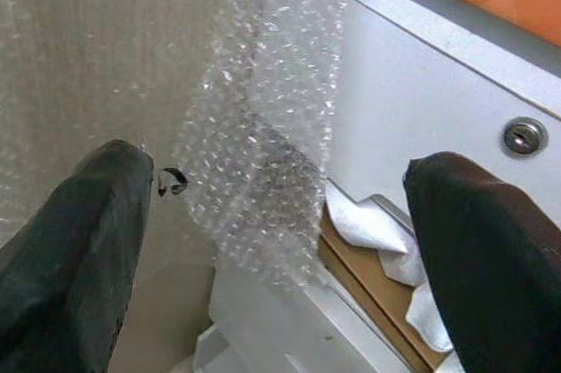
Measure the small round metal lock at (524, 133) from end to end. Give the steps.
Physical size ≈ 2.2 cm
Endpoints: (524, 117), (524, 156)
Apparent size = 156 − 117 = 39 px
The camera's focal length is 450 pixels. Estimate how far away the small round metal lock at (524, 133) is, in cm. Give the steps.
Distance = focal length × physical size ÷ apparent size = 450 × 2.2 ÷ 39 = 25.4 cm
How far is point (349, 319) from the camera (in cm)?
41.1
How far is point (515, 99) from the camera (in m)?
0.237
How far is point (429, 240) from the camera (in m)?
0.091
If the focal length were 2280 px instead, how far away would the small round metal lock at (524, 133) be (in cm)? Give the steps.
Distance = focal length × physical size ÷ apparent size = 2280 × 2.2 ÷ 39 = 128.6 cm
